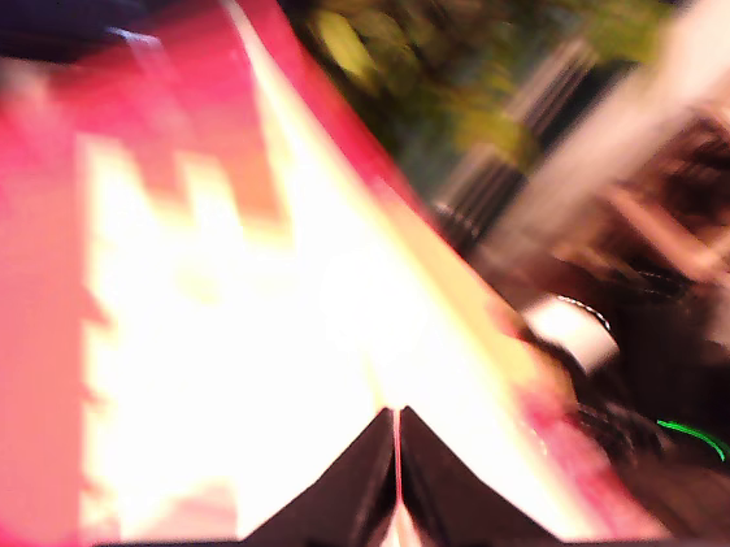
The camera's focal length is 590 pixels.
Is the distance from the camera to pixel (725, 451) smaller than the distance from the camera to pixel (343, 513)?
No.
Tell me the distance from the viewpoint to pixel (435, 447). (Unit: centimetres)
It's 10.7 centimeters away.
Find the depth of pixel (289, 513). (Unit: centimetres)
About 8.6 centimeters from the camera.
